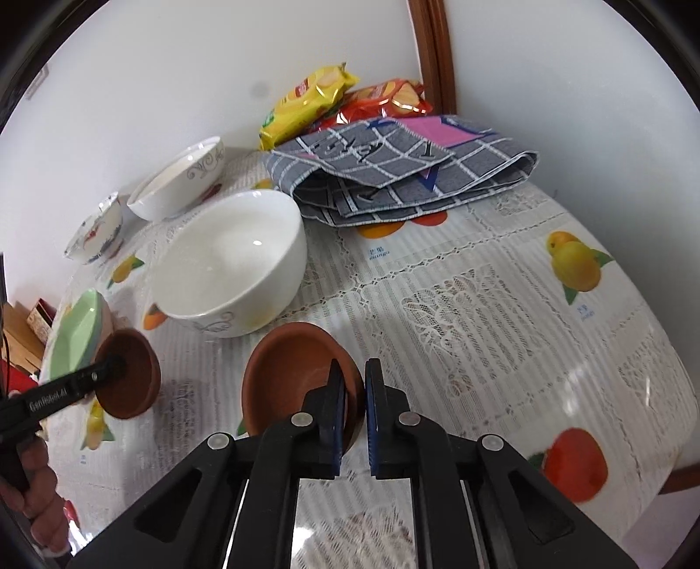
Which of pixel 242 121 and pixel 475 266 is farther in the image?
pixel 242 121

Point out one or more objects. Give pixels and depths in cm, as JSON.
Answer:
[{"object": "table", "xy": [503, 306], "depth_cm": 16.4}]

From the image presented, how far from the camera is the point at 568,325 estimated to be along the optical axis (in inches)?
5.66

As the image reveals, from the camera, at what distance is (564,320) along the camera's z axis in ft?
0.481

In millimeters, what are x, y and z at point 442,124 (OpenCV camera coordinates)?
(105, -209, 263)

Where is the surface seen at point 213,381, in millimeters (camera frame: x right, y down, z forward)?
(-105, 61, 172)

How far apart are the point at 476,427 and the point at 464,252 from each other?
13.0cm

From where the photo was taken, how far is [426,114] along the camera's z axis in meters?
0.296

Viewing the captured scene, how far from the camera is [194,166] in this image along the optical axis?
0.965ft

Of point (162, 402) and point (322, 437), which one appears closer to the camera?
point (322, 437)

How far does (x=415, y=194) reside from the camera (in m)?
0.223

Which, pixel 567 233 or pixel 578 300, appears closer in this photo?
pixel 578 300

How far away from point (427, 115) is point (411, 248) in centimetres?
23.1

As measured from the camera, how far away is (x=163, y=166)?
38.1 centimetres

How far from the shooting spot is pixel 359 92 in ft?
1.133

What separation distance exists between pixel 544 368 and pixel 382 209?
0.563 feet

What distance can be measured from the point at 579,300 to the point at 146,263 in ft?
1.582

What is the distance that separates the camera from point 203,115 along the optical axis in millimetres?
369
